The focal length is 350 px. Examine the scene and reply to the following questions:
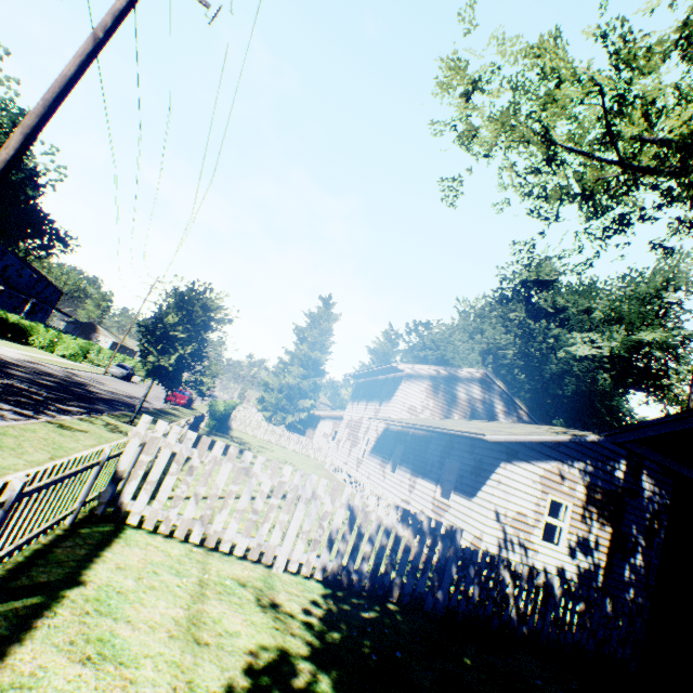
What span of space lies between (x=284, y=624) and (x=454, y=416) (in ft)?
61.7

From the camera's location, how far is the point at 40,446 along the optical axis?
8414 millimetres

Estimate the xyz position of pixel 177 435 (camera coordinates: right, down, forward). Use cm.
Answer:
(-331, 174, 677)

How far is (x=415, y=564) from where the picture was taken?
25.2 ft

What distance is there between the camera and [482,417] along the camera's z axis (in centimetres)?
2291

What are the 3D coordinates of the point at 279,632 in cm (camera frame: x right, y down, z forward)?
(-97, 417, 504)

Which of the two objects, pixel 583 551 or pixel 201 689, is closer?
pixel 201 689

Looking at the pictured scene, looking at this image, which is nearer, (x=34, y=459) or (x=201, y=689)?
(x=201, y=689)

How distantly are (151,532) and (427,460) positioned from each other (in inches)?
459

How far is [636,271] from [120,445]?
49.6 meters

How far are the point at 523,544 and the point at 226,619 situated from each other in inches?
395

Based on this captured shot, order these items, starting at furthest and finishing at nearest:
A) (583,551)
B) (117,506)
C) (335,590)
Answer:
(583,551)
(335,590)
(117,506)

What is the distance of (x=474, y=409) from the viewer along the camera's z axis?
22828 mm

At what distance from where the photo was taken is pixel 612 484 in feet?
41.1

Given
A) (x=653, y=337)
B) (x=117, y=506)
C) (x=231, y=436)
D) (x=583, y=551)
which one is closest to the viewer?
(x=117, y=506)

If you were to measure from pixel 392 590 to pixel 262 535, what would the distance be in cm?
311

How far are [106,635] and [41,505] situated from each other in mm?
1869

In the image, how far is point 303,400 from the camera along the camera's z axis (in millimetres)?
48031

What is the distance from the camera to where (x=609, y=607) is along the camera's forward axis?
895 cm

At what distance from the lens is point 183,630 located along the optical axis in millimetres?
4344

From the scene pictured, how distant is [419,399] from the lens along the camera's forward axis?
2184 cm

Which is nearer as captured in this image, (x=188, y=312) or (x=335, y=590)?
(x=335, y=590)

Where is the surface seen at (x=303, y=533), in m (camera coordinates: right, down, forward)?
(-0.88, 3.85, 7.15)
